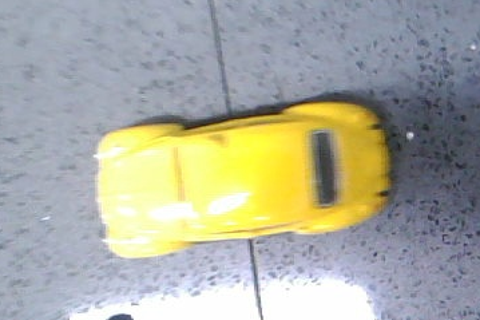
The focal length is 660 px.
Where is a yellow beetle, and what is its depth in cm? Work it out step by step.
Location: (305, 169)
Edges: (97, 197), (387, 157)
Apparent size = √((387 - 97)² + (197 - 157)²) = 293 px
Actual size ≈ 10.6 cm
Distance = focal length · actual size / apparent size = 660 · 10.6 / 293 = 23.9 cm
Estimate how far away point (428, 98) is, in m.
0.25
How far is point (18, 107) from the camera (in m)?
0.26
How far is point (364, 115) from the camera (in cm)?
24.2
